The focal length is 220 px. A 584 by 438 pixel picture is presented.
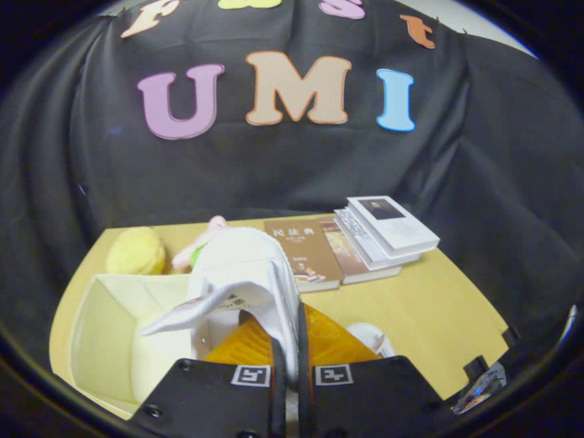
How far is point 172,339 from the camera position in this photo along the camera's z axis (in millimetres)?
304

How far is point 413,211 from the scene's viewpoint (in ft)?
3.121

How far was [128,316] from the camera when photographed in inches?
11.38

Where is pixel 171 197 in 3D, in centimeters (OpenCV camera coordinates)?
(-47.6, -9.9, 76.7)

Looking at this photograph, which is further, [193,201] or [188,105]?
[193,201]

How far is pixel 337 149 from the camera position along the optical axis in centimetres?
78.4

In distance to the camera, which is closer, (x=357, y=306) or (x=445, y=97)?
(x=357, y=306)

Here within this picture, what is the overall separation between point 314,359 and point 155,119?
86.4 cm

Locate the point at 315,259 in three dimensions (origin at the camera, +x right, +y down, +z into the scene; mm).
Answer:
(57, 110, 513)

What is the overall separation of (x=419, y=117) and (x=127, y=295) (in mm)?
1154

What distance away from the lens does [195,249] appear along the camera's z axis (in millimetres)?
442

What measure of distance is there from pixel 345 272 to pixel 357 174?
0.533 metres

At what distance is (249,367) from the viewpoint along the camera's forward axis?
0.063 meters

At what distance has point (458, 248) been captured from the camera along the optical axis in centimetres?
81.3

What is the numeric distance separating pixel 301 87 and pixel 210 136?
1.226 feet

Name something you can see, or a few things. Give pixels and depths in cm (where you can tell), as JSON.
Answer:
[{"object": "tabletop", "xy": [435, 315], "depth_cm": 38.0}, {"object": "white shoe", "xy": [241, 274]}, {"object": "open storage box", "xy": [108, 327]}]

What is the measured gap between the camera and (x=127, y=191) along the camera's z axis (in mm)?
702
